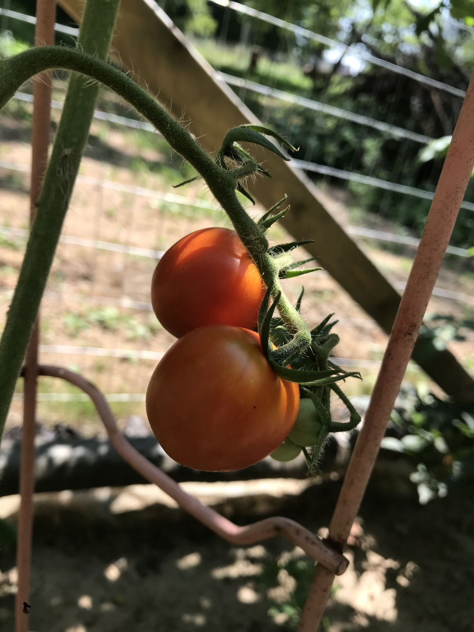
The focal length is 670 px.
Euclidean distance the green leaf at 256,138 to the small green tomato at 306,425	4.5 inches
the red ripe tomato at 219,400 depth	9.8 inches
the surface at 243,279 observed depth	10.8 inches
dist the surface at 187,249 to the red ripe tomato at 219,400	2.8 inches
